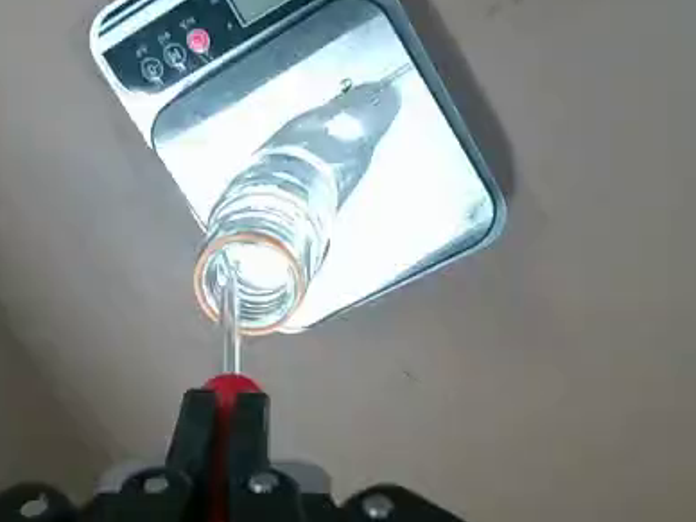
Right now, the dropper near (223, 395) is 1.5 cm from the gripper tips.
